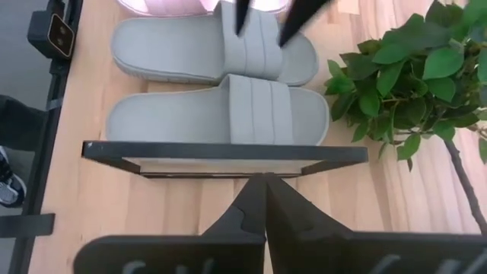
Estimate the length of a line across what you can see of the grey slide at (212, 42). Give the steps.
True span ≈ 25.1 cm
Edges: (112, 40), (311, 44)
Apparent span = √((311 − 112)² + (44 − 40)²) = 199 px
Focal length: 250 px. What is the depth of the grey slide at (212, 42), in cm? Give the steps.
Distance from the camera = focal length × true span / apparent span = 250 × 25.1 / 199 = 31.5 cm
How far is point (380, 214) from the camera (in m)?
0.350
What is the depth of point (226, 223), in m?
0.062
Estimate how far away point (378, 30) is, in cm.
44.3
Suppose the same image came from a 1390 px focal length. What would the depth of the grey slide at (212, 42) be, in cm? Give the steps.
Distance from the camera = focal length × true span / apparent span = 1390 × 25.1 / 199 = 175.3 cm
